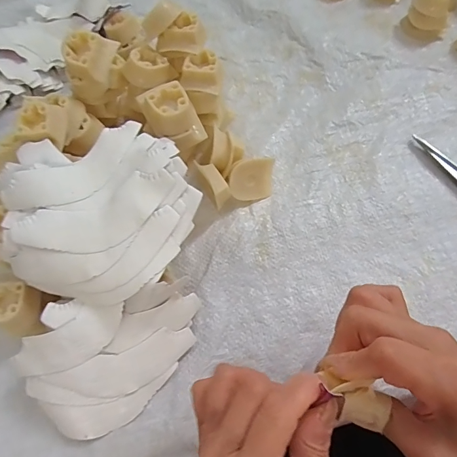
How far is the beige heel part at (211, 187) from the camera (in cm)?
33.6
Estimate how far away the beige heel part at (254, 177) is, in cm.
34.0
